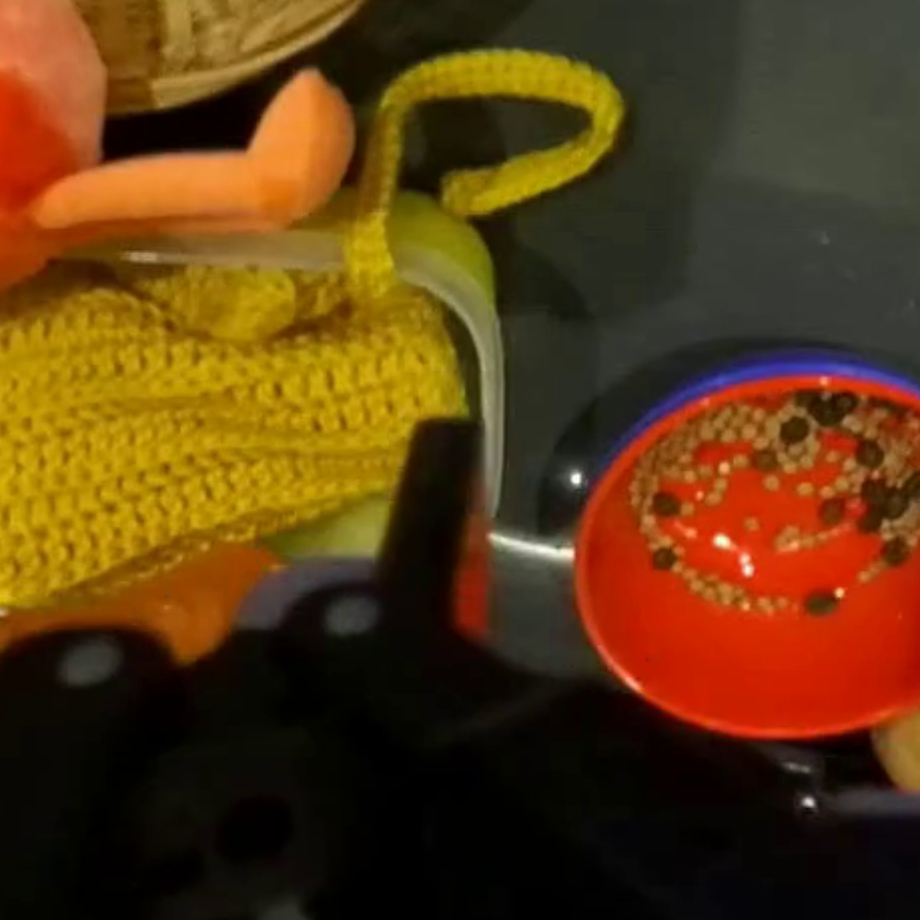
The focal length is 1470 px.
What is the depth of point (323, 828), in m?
0.116
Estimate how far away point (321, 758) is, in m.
0.112
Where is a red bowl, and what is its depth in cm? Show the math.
Location: (786, 622)
Opposite edges: (801, 373), (801, 736)
Apparent size = 736 - 373 = 363 px
True size ≈ 12.6 cm
Distance = focal length * true size / apparent size = 1470 * 12.6 / 363 = 51.0 cm
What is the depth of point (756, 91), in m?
0.436
